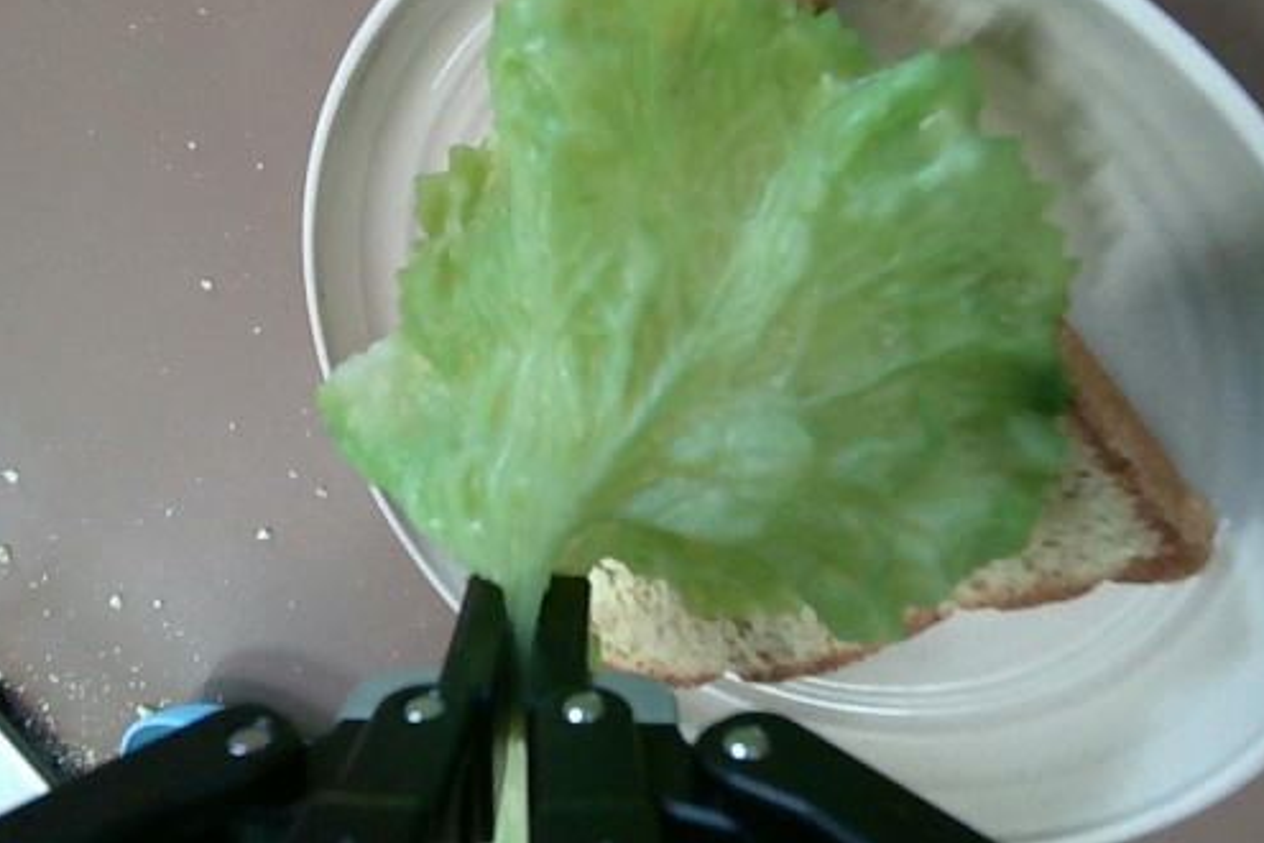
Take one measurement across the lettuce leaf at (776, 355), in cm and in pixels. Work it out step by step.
Real size: about 10.2 cm
Edges: (420, 184), (1046, 485)
Size in the image = sqrt((1046 - 420)^2 + (485 - 184)^2) = 695 px
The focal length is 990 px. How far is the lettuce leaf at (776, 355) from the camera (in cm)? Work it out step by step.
Distance from the camera = focal length * real size / size in the image = 990 * 10.2 / 695 = 14.5 cm
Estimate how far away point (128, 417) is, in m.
0.346
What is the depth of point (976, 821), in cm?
18.7
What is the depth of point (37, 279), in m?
0.339
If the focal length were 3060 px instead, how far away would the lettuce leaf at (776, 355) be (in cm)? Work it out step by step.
Distance from the camera = focal length * real size / size in the image = 3060 * 10.2 / 695 = 44.9 cm
